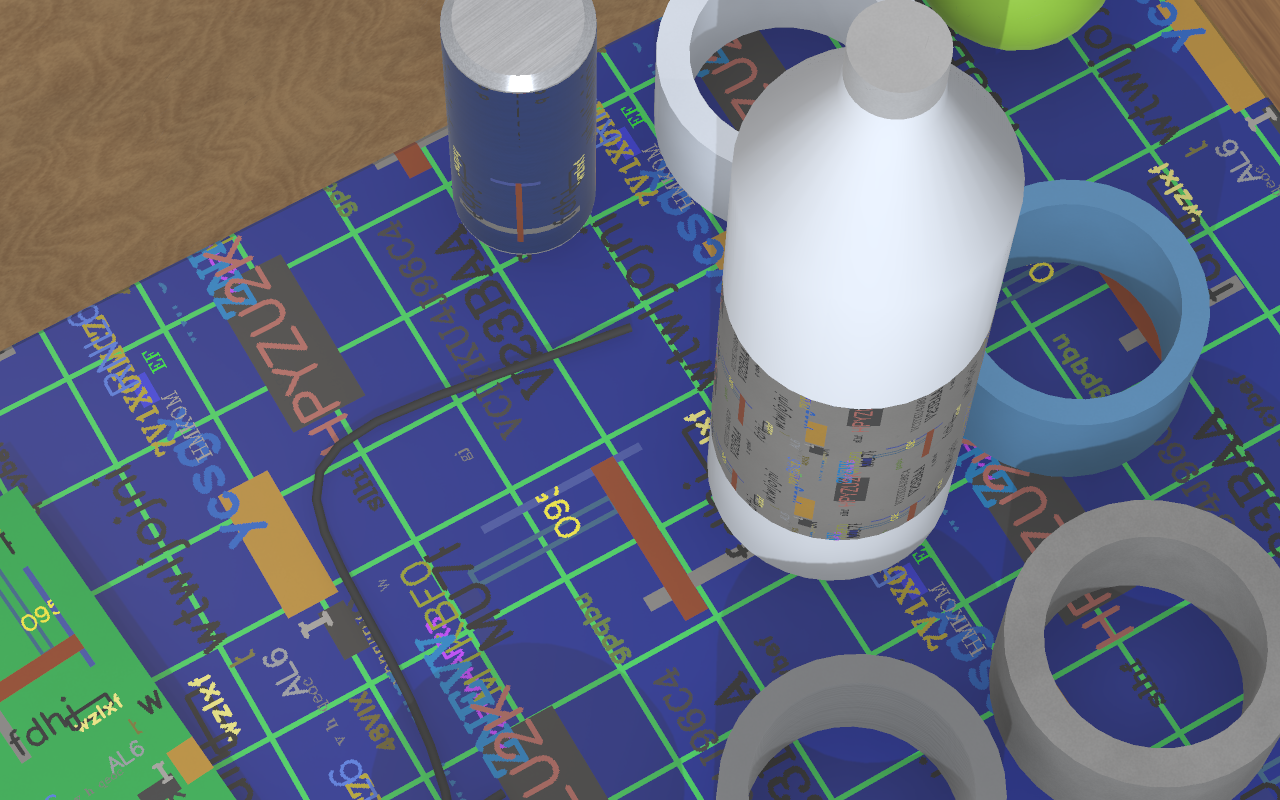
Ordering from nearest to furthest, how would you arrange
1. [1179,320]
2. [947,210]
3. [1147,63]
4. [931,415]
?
[947,210]
[931,415]
[1179,320]
[1147,63]

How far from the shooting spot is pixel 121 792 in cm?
120.7

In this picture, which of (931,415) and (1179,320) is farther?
(1179,320)

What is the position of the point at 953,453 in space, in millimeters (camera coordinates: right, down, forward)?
(107, 18, 1202)

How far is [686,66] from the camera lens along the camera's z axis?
1284 mm

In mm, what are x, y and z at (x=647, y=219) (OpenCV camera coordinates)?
(3, -67, 1313)

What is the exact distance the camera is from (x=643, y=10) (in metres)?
2.017

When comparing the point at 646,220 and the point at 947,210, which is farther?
the point at 646,220

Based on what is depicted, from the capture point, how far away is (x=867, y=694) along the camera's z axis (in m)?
1.202

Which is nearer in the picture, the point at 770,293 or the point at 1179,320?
the point at 770,293

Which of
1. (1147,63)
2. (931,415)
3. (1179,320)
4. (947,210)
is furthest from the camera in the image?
(1147,63)

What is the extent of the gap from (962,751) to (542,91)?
263 mm

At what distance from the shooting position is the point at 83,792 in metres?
1.206

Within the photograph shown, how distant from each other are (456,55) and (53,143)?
0.642 meters

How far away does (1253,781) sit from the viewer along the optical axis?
48.42 inches

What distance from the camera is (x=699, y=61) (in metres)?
1.330

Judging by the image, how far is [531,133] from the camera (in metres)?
1.214

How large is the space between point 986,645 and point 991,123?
0.266 m

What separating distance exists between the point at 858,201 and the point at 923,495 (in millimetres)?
211

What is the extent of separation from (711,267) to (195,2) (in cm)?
52.5

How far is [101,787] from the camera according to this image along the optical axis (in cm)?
120.7

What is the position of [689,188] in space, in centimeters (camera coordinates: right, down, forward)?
(1.8, -7.8, 131.2)

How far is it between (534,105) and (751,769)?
236 millimetres
